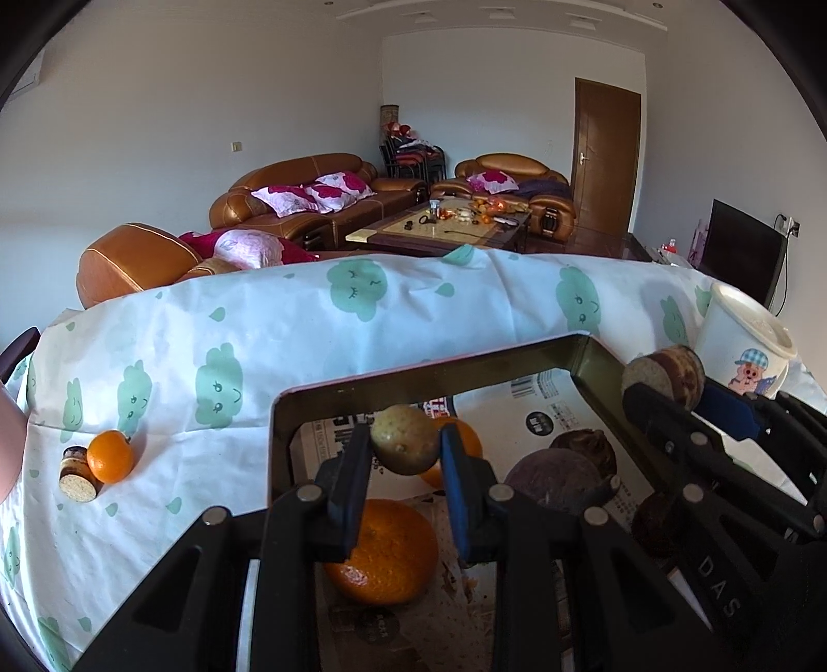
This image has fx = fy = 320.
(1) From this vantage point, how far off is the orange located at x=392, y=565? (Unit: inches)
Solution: Close to 3.7 inches.
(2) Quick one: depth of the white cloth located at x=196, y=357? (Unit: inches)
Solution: Around 8.0 inches.
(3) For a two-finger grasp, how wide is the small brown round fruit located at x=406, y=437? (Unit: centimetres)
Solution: About 2.3 centimetres, judging by the image.
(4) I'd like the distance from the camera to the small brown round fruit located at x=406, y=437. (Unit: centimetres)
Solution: Roughly 10.5 centimetres from the viewpoint.
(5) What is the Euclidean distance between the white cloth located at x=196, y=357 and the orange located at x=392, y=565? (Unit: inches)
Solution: I'd say 7.9 inches.
